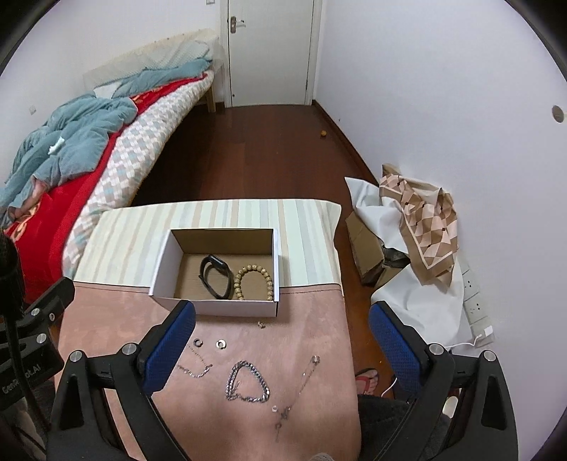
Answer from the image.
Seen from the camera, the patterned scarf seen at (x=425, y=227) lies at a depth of 63.4 centimeters.
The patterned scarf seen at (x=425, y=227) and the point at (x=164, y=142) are 104.1 centimeters apart.
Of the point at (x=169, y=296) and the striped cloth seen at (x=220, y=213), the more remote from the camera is the striped cloth seen at (x=220, y=213).
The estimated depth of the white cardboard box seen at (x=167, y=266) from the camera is 30.9 centimeters.
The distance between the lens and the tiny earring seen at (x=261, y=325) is 31.3 centimeters.
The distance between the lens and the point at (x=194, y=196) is 111.7 centimeters.
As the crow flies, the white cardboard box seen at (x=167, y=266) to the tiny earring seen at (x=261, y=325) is 17.3 centimeters.
